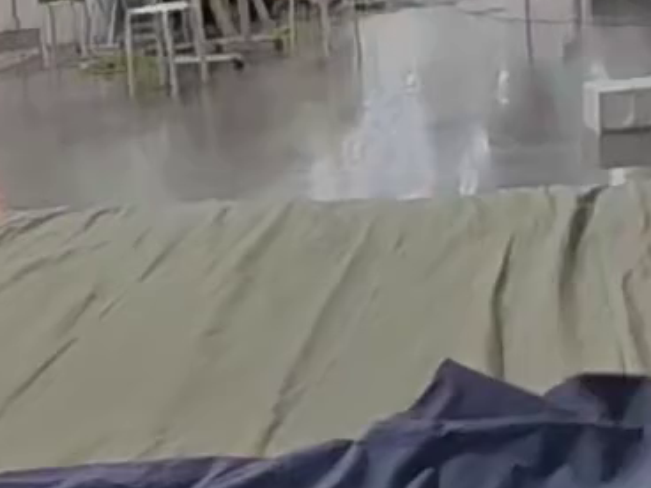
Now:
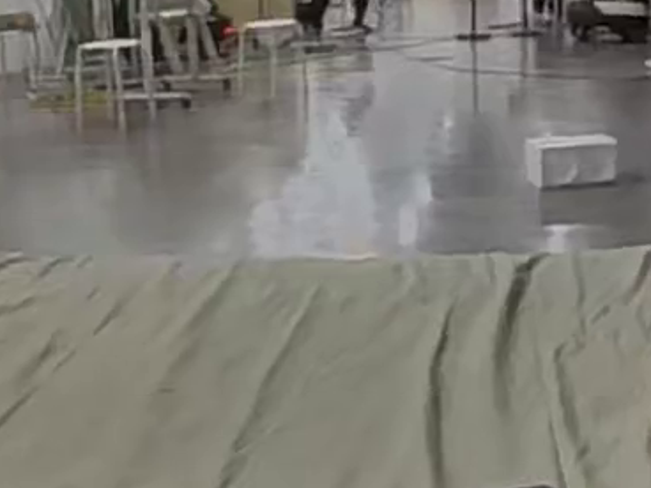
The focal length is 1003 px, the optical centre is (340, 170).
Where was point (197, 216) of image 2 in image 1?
[254, 174]
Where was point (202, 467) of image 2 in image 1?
[253, 409]
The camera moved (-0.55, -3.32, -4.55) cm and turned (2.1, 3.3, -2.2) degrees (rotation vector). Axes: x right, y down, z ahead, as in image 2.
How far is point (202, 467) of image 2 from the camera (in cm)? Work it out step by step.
In image 1: (253, 409)
Lens distortion: too large to triangulate
Estimated depth: about 75.4 cm
